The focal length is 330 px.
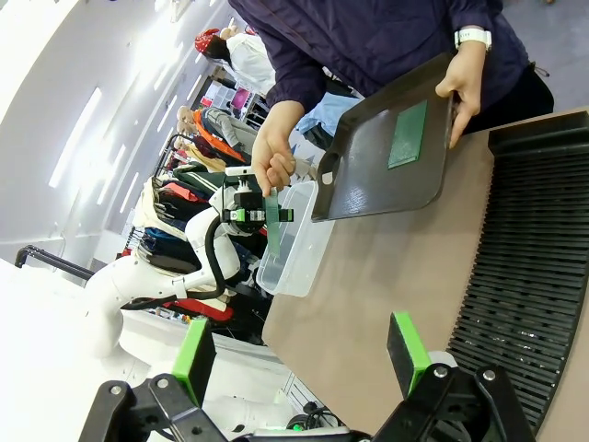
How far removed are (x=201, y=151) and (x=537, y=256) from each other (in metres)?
2.899

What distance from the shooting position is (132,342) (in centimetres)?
164.3

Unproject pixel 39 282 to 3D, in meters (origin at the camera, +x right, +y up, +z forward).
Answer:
(-1.285, -0.274, 1.307)

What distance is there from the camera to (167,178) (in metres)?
1.882

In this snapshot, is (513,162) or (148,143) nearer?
(513,162)

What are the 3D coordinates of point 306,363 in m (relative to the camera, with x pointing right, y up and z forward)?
(0.029, -0.335, 0.778)

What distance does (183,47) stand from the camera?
418.4cm

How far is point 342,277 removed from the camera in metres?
0.786

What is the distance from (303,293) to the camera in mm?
895

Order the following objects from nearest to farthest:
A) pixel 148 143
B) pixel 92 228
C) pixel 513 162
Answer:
pixel 513 162
pixel 92 228
pixel 148 143

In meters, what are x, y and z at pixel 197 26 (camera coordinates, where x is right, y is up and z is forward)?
(-1.486, 3.060, 4.278)

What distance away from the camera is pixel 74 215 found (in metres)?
3.215

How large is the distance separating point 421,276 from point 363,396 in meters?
0.246

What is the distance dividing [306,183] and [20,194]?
8.355 ft

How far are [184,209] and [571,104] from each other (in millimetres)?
2127

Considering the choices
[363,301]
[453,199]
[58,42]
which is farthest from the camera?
[58,42]

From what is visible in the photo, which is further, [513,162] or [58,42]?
[58,42]

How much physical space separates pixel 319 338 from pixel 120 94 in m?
3.560

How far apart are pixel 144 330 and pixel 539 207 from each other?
1.988 metres

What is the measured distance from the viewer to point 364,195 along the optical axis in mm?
628

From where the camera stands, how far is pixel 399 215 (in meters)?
0.681

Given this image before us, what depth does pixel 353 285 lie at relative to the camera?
0.733 m

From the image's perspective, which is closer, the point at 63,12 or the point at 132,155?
the point at 63,12
